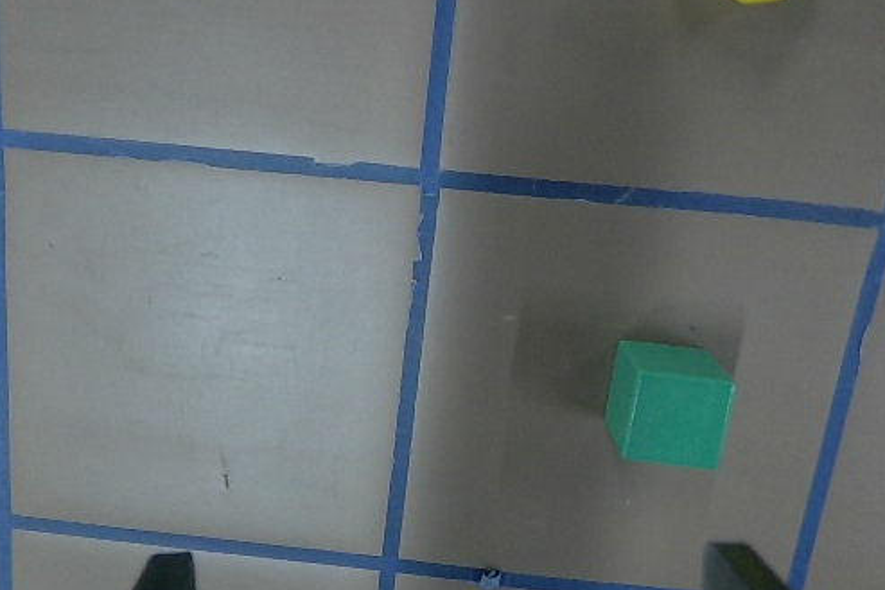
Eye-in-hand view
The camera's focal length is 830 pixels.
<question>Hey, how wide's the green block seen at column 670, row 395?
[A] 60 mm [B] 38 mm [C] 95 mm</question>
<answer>A</answer>
